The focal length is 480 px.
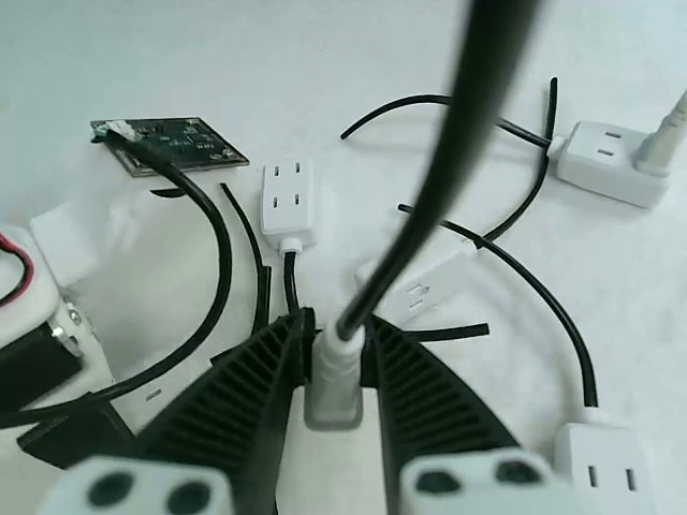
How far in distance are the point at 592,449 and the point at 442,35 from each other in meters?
0.270

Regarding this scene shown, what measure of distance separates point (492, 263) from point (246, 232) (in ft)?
0.438

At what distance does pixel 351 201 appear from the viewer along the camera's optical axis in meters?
0.270

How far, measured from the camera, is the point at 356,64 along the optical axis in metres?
0.330

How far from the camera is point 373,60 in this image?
33.0 cm

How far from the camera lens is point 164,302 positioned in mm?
256

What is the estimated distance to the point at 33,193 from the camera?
319mm

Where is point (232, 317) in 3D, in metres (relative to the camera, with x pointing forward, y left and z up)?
(0.244, 0.061, -0.030)

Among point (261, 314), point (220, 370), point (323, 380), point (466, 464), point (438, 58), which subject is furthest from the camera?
point (438, 58)

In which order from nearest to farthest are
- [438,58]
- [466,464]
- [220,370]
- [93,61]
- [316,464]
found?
[466,464], [220,370], [316,464], [438,58], [93,61]

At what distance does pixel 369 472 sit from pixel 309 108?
222mm

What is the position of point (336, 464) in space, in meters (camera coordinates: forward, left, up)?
(0.200, 0.007, -0.085)

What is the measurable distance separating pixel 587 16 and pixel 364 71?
0.488 ft

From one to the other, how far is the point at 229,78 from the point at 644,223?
0.914 ft

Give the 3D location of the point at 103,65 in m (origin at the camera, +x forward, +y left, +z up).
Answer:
(0.384, 0.197, 0.152)

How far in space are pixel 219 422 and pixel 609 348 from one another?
0.584 feet

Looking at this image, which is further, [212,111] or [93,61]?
[93,61]

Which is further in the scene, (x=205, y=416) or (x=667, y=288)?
(x=667, y=288)

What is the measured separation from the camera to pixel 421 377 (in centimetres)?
10.3

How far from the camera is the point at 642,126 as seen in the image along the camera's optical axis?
263 millimetres

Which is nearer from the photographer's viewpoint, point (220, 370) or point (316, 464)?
point (220, 370)

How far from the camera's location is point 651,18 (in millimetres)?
305

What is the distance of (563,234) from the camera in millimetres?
237
